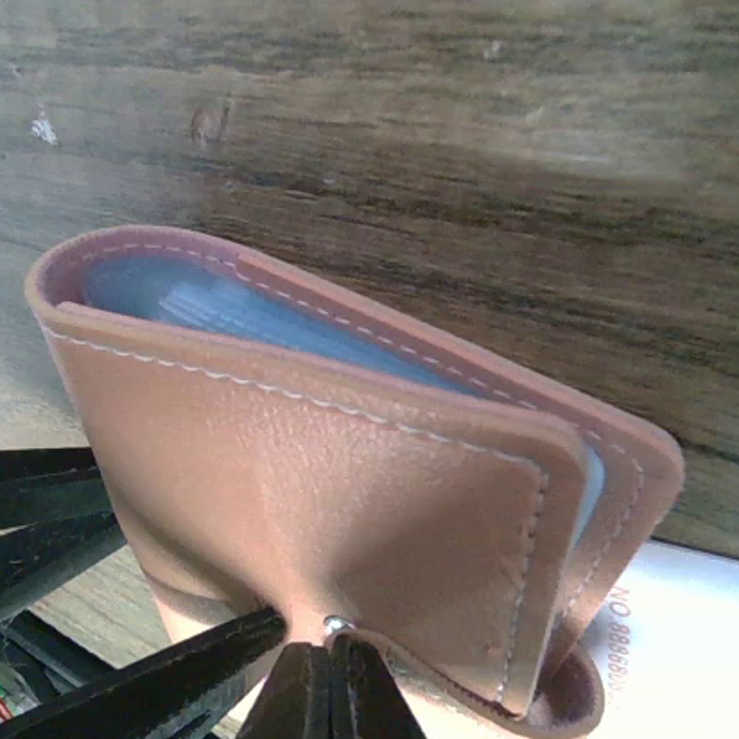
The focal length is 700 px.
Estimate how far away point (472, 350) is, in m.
0.079
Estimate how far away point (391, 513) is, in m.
0.075
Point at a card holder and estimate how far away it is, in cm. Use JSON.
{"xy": [314, 456], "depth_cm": 7.6}
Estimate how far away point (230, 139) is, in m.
0.082
